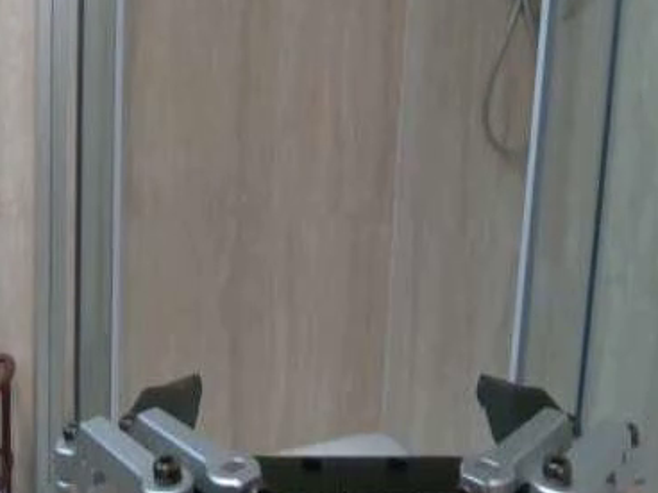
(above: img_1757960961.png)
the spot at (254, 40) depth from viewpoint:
4.1ft
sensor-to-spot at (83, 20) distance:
2.4ft
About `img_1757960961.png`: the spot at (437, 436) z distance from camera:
4.3ft
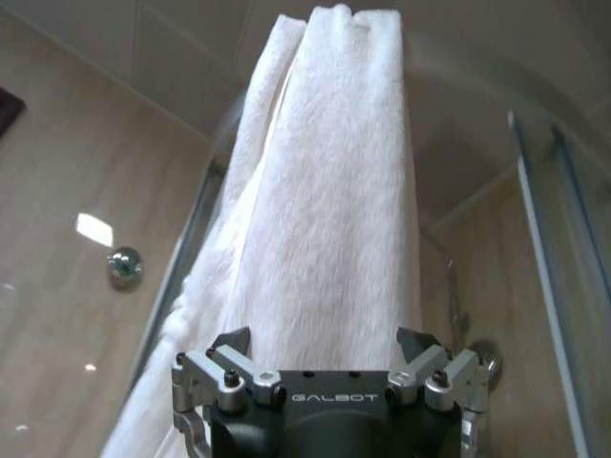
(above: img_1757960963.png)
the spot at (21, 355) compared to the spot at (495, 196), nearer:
the spot at (21, 355)
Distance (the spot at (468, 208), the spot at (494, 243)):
0.5ft
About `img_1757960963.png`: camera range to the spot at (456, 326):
3.4ft
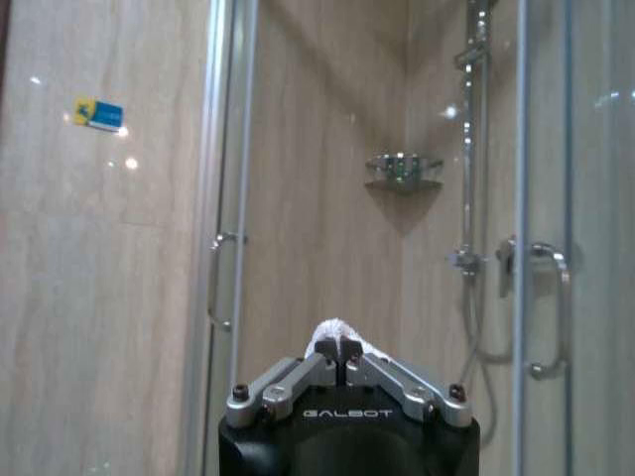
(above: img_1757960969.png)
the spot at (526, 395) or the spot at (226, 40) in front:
the spot at (526, 395)
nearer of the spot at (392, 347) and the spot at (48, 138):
the spot at (48, 138)
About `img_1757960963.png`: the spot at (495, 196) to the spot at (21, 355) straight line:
4.6ft
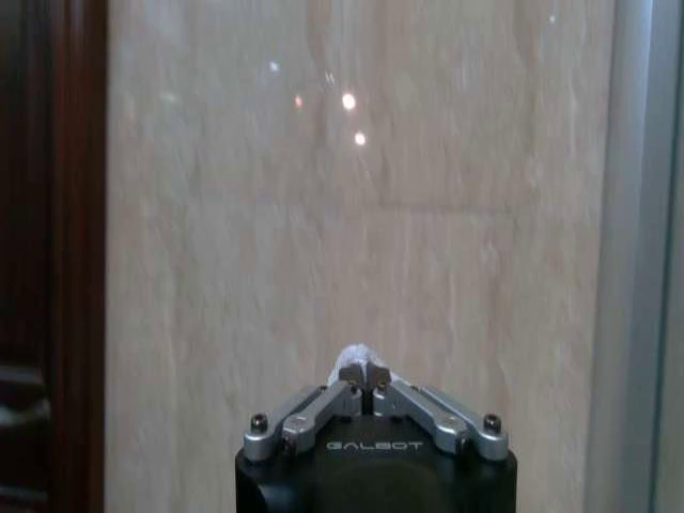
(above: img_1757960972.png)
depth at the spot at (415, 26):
1.0ft
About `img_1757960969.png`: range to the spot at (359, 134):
4.3ft
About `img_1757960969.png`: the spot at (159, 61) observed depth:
3.3ft
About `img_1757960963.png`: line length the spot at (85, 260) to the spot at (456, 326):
3.7ft
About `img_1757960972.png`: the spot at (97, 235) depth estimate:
1.2ft
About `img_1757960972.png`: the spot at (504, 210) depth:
1.0ft
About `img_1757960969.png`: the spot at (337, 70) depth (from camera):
4.2ft
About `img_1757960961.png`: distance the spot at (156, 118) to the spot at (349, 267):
1.8ft
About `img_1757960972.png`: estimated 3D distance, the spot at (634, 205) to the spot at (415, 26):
0.7ft
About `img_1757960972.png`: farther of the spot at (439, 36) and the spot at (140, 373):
the spot at (140, 373)
